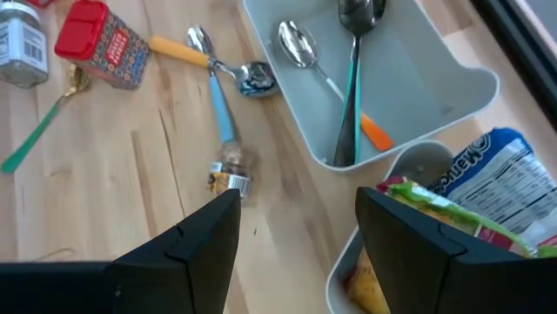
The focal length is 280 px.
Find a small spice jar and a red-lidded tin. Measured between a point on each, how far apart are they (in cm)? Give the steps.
Small spice jar: pixel (23, 64), depth ~ 36.4 cm
Red-lidded tin: pixel (99, 44), depth ~ 29.1 cm
Difference across the image ~ 14.5 cm
Depth difference = 36.4 - 29.1 = 7.3 cm
Total distance = sqrt(difference across the image**2 + depth difference**2) = sqrt(14.5**2 + 7.3**2) = 16.2 cm
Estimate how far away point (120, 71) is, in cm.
32.6
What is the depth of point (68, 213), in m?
0.338
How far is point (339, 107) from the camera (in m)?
0.289
